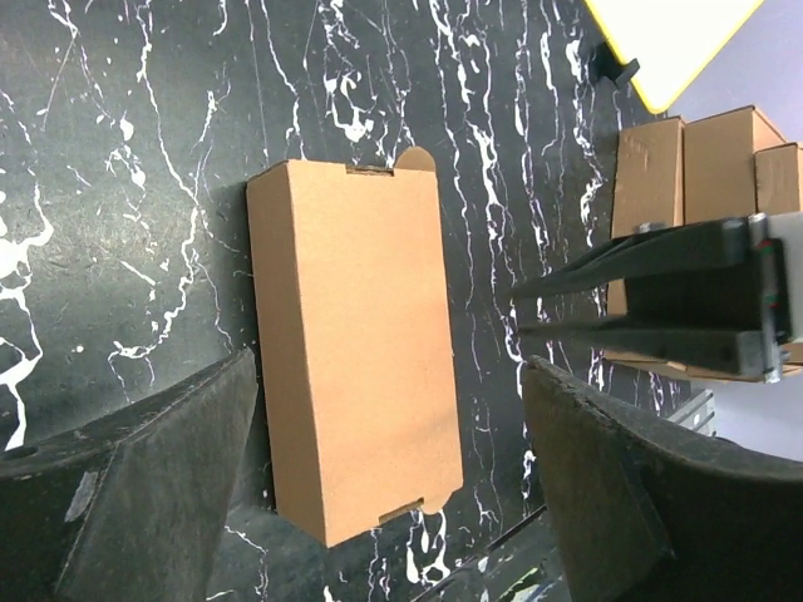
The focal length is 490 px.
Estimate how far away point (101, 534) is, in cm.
7.1
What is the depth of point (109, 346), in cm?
21.8
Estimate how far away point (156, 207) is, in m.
0.232
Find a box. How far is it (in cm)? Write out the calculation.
Pixel: (355, 337)
Edge pixels: (339, 165), (372, 527)
Apparent span = √((372 - 339)² + (527 - 165)²) = 364 px
Physical span ≈ 17.9 cm
Distance from the camera = focal length · physical span / apparent span = 490 · 17.9 / 364 = 24.1 cm
